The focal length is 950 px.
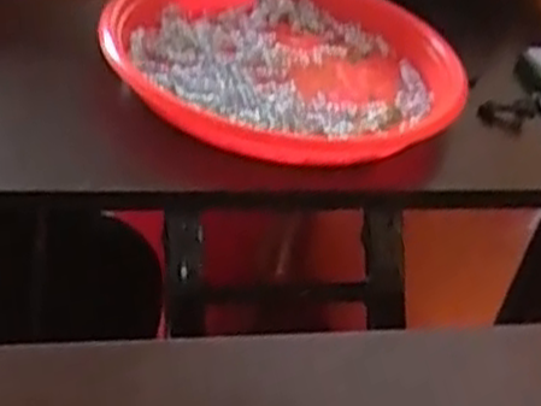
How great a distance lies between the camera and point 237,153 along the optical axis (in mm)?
559

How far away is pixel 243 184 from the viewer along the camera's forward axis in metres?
0.564

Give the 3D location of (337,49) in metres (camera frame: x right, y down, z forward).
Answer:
(0.048, -0.110, 0.688)

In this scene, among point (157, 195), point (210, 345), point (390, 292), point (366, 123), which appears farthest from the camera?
point (390, 292)

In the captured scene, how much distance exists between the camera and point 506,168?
2.154ft

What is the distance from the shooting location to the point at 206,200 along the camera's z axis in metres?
0.555

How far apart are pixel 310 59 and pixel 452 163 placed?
12.1 centimetres

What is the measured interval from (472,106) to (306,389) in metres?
0.306

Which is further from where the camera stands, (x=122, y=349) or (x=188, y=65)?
(x=188, y=65)

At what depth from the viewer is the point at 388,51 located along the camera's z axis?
707 millimetres

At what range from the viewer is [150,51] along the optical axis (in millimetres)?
642

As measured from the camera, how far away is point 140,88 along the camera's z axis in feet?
1.891

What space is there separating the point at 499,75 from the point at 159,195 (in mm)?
325

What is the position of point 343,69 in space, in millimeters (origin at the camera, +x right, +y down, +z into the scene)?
(52, -94, 676)

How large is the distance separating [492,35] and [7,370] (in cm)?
59.7

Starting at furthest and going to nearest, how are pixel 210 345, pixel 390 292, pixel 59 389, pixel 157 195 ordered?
pixel 390 292 → pixel 157 195 → pixel 210 345 → pixel 59 389

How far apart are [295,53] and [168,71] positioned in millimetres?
100

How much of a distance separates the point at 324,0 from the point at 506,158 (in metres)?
0.185

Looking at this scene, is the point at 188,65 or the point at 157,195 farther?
the point at 188,65

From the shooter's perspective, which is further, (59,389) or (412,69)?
(412,69)

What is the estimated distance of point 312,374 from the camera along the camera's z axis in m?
0.447

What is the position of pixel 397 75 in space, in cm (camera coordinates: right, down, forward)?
(8.9, -9.0, 67.8)

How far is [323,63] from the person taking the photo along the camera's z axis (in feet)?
2.197
